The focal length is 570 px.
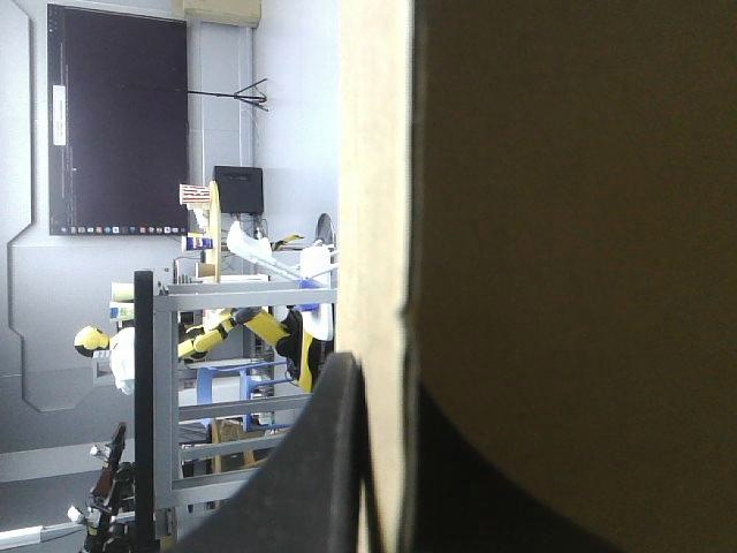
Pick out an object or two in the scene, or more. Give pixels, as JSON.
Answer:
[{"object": "board", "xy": [576, 230]}]

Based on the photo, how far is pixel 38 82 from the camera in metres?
3.868

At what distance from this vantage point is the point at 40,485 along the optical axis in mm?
3634

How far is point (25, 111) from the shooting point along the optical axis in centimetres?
384.7

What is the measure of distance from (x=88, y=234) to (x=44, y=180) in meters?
0.448

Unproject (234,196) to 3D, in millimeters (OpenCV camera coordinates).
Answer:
(-973, -390, 4279)

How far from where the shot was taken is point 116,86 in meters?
4.025

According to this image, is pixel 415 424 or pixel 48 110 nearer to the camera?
pixel 415 424

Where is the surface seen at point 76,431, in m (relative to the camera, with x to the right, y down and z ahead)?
(-1.940, 1.239, 3.886)

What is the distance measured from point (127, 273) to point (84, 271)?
0.267m

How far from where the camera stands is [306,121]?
3610mm

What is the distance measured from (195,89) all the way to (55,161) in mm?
1085

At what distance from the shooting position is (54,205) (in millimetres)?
3876

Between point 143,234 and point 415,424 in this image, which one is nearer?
point 415,424

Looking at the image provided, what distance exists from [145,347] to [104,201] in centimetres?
324.4

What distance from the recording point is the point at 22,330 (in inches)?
149.43

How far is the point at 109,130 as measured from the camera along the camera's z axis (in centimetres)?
400.2
